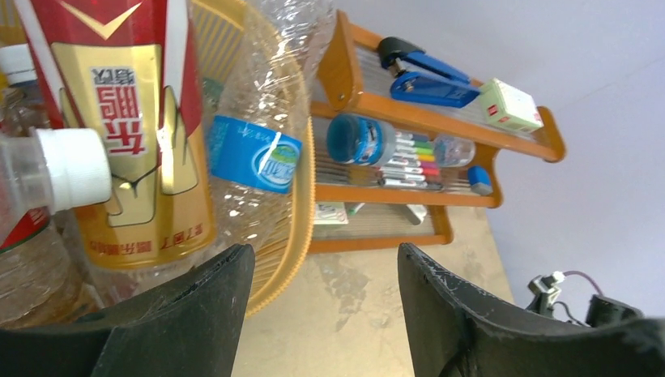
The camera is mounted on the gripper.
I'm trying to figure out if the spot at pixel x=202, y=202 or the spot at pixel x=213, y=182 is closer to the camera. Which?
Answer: The spot at pixel x=202, y=202
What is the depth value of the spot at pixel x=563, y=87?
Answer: 70.9cm
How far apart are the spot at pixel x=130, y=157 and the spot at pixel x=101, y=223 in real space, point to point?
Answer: 3.7cm
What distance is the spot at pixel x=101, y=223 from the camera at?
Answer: 16.6cm
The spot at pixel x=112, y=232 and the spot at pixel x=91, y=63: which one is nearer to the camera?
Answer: The spot at pixel x=91, y=63
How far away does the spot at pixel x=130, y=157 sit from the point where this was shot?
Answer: 15.8cm
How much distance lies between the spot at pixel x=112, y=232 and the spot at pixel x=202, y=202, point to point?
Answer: 4.3cm
